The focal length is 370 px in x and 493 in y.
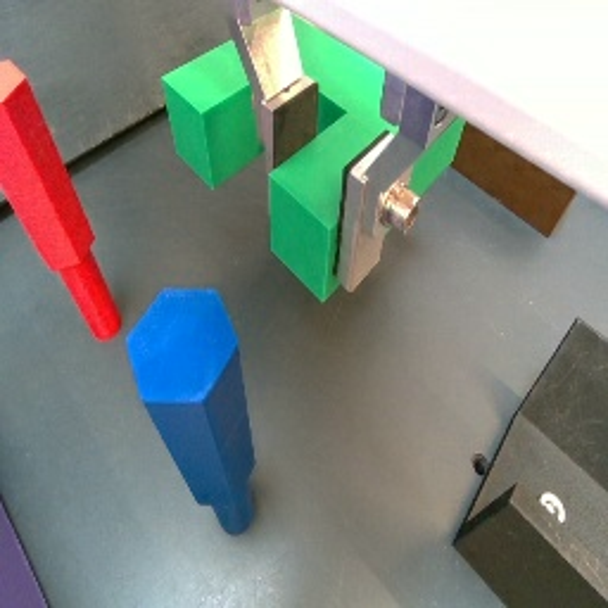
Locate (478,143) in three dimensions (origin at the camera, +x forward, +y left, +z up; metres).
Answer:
(0.242, -0.119, 0.080)

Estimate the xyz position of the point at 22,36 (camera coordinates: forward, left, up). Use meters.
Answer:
(0.225, 0.167, 0.123)

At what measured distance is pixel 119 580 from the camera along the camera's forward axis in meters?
0.142

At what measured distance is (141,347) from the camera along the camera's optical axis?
74 millimetres

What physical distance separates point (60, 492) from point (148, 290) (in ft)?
0.277

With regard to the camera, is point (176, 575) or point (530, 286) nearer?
point (176, 575)

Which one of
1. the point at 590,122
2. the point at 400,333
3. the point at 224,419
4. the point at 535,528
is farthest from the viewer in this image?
the point at 400,333

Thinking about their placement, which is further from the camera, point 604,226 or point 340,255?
point 604,226

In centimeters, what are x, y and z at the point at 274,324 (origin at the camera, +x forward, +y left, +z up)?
(19.8, 1.2, -0.7)

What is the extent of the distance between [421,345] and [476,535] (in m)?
0.076

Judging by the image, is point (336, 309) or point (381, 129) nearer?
point (381, 129)

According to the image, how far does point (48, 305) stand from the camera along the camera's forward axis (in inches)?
7.86

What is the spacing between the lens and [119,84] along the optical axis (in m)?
0.256

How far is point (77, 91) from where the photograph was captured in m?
0.242

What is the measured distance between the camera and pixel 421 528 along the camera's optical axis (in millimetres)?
154

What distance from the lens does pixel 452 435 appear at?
0.173m

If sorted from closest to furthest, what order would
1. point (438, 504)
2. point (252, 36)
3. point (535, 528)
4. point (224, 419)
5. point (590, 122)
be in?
point (590, 122), point (224, 419), point (535, 528), point (252, 36), point (438, 504)

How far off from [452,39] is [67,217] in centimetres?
14.1

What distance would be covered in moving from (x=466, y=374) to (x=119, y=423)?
169 millimetres

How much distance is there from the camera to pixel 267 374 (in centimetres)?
18.4

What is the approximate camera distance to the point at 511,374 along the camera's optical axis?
189 millimetres

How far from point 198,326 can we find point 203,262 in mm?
146
